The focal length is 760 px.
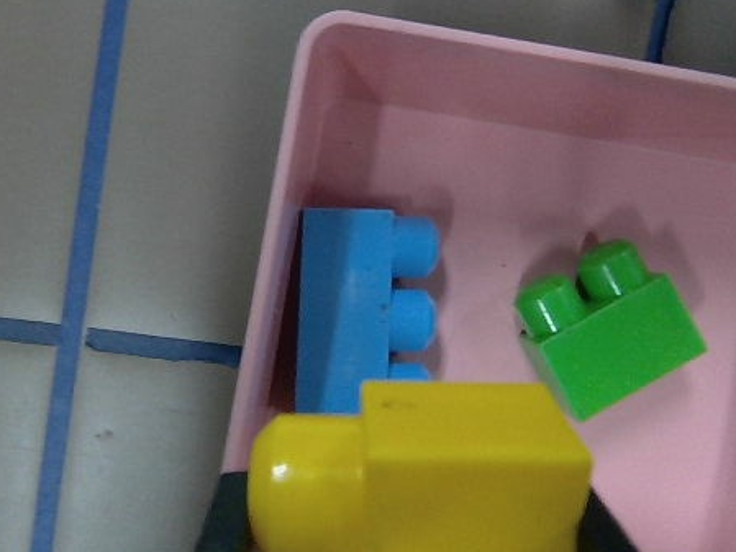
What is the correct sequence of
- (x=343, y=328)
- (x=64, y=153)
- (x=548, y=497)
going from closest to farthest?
1. (x=548, y=497)
2. (x=343, y=328)
3. (x=64, y=153)

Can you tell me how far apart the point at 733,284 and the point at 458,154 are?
14.3 cm

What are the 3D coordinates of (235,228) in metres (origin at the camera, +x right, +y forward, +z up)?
(-0.061, 0.346, 0.022)

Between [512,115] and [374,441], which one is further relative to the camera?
[512,115]

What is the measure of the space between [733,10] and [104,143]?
0.298 m

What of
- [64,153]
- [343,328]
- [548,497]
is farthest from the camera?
[64,153]

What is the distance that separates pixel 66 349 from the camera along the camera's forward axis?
13.60 inches

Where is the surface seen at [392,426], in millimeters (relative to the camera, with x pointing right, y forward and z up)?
(4, 140, -27)

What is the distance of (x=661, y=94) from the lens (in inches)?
10.51

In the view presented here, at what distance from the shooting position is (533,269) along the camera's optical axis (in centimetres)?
35.3

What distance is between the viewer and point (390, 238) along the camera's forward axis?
1.030 ft

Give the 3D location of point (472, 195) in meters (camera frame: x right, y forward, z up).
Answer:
(0.048, 0.348, 0.037)

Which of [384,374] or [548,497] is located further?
[384,374]

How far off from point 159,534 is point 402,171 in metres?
0.200

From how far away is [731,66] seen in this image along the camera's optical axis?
35.4 centimetres

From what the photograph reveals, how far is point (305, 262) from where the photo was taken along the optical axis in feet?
1.023

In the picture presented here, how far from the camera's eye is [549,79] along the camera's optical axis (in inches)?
10.66

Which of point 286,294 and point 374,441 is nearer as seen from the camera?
point 374,441

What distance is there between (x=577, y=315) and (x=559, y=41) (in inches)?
5.02

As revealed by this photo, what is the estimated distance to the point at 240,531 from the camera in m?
0.131

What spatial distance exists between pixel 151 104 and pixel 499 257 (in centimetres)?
17.4

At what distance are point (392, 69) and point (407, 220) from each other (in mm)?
66

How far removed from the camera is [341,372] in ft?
1.036
